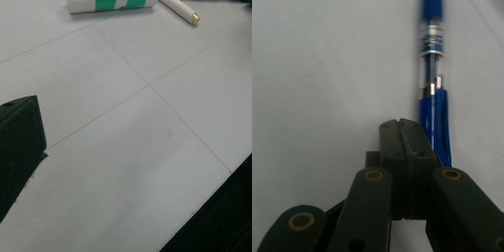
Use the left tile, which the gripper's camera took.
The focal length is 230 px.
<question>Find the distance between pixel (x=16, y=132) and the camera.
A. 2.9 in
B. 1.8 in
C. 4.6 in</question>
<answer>A.</answer>
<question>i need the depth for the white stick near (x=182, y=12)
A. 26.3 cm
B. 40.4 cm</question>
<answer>A.</answer>
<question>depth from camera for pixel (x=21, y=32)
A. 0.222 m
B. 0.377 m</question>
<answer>A.</answer>
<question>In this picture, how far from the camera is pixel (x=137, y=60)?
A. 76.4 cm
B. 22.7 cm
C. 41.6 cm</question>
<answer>B.</answer>
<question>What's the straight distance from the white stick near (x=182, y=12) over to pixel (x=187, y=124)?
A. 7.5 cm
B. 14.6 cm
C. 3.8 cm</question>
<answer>B.</answer>
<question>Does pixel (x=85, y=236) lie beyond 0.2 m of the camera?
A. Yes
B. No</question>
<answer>B.</answer>
